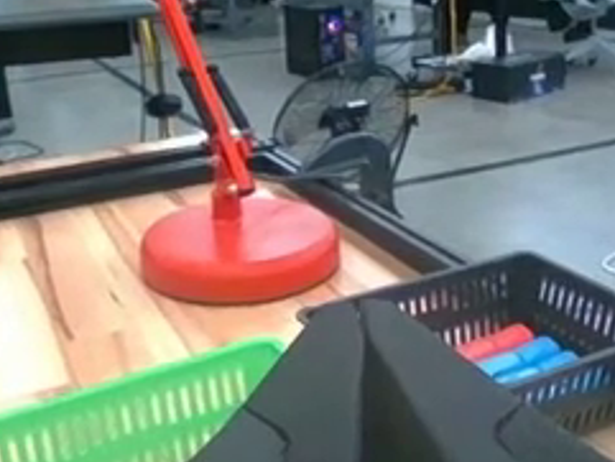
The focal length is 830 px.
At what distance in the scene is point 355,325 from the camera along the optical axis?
0.317 feet

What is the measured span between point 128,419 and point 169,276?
198mm

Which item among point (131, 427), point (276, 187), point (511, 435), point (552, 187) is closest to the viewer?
point (511, 435)

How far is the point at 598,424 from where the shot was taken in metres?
0.410

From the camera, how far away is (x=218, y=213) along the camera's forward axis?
2.074 feet

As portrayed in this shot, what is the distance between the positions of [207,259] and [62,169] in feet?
1.037

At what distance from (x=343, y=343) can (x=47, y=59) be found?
1.027 metres

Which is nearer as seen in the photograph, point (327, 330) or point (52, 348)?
point (327, 330)

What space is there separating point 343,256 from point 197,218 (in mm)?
117

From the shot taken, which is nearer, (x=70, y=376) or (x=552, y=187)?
(x=70, y=376)

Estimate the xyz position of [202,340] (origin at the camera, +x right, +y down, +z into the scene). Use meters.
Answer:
(-0.066, 0.068, 0.524)

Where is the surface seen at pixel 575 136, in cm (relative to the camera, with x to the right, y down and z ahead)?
(120.3, -42.8, 374.4)

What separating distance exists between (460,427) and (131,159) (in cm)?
80.2

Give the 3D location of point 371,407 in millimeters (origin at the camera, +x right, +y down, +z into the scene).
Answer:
(7, 18, 88)

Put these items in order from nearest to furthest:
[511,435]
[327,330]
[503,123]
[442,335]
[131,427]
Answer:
[511,435], [327,330], [131,427], [442,335], [503,123]

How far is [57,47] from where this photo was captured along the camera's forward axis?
1.035 metres

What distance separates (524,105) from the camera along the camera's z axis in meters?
4.284

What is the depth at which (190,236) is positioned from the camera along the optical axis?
614 millimetres

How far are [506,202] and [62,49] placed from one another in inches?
86.66

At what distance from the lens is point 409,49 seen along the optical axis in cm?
501.7

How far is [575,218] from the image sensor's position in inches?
111.15

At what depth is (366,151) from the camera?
789mm

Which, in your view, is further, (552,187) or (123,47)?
(552,187)
